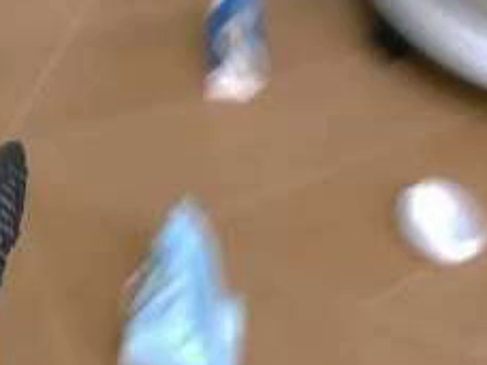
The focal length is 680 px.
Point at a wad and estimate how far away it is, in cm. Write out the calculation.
Location: (184, 306)
Edges: (131, 286), (244, 307)
Apparent size = √((244 - 131)² + (307 - 286)²) = 115 px
Physical size ≈ 10.8 cm
Distance from the camera = focal length × physical size / apparent size = 680 × 10.8 / 115 = 63.9 cm
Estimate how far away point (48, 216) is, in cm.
67.1
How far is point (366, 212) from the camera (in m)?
0.786
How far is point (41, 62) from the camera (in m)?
0.810
